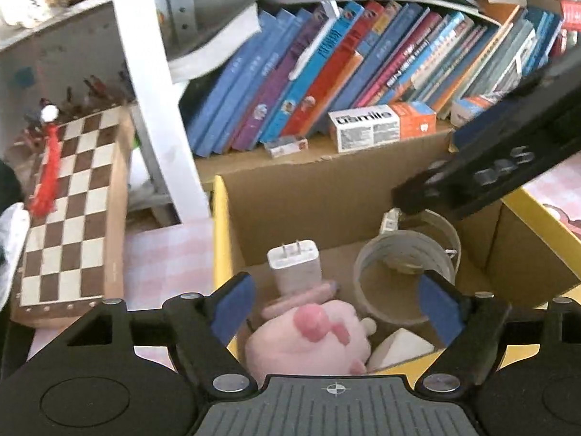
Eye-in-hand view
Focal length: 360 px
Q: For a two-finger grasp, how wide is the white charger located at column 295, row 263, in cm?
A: Something like 4.2 cm.
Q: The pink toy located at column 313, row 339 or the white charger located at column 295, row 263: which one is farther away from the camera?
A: It's the white charger.
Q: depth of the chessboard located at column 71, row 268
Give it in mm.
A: Around 288 mm.
